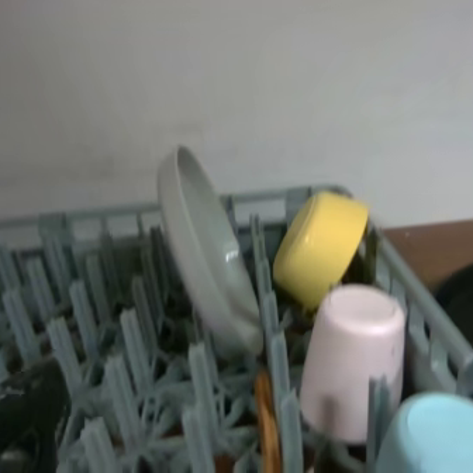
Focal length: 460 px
(1) If we only count the gripper's forward direction, how far is the cup near (x=355, y=351) from the fingertips?
A. 72 mm B. 152 mm
Solution: B
(2) How far does the cup near (x=355, y=351) sit to either side of the jaws?
A. left: 40 mm B. right: 40 mm
Solution: B
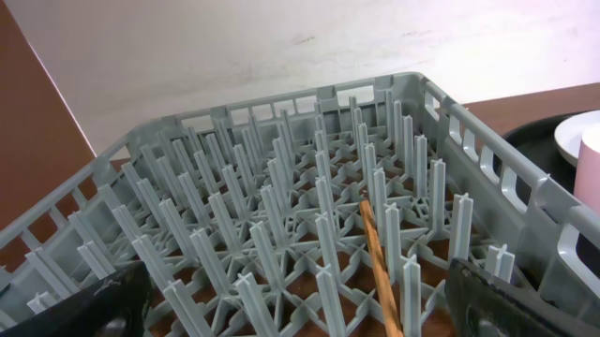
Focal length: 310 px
(3) If we only count the gripper's forward direction, how far is the pink cup from the fingertips?
A. 80 mm B. 40 mm C. 163 mm
Solution: C
(4) How far does the pink cup sit to either side of the jaws?
A. right: 252 mm B. left: 252 mm
Solution: A
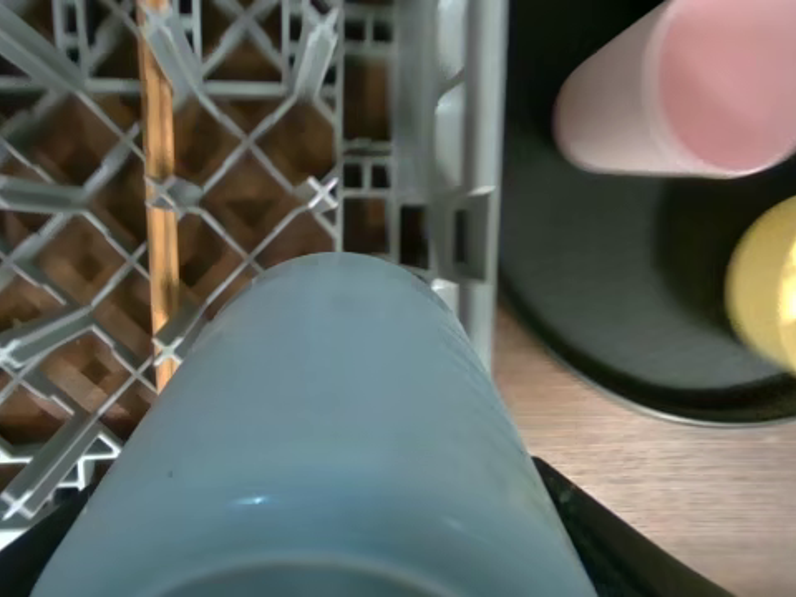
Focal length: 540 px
(5) If we only count the gripper's forward direction, how far is the pink cup from the fingertips?
A. 20 mm B. 39 mm C. 73 mm D. 139 mm
Solution: D
(6) How far does the pink cup sit to either side of the jaws?
A. right: 133 mm B. left: 133 mm
Solution: A
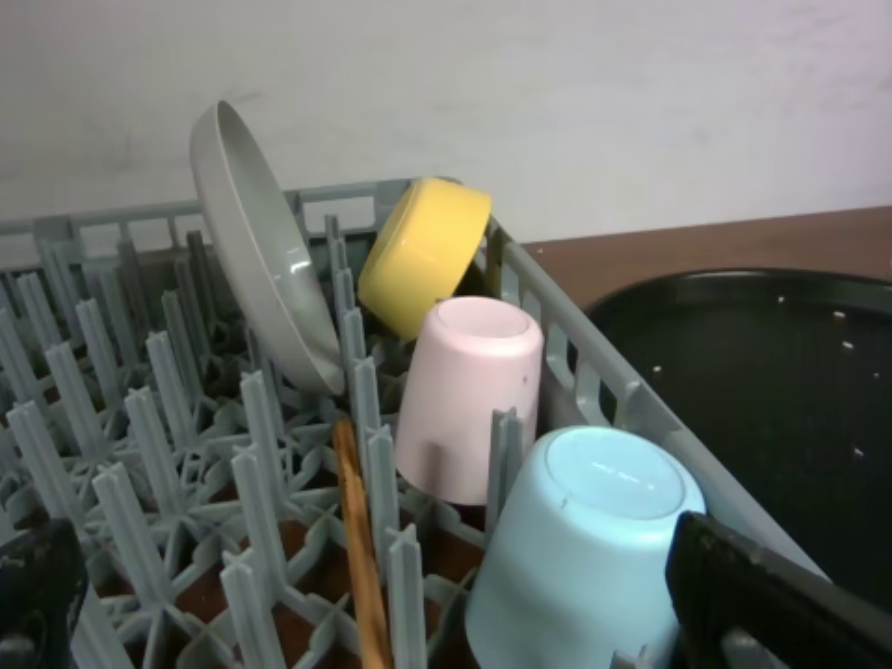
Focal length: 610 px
(7) If we only count the gripper's forward direction, how far is the pink cup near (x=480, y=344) from the fingertips?
A. 170 mm B. 352 mm
Solution: A
(8) How far does the pink cup sit to either side of the jaws?
A. right: 45 mm B. left: 45 mm
Solution: A
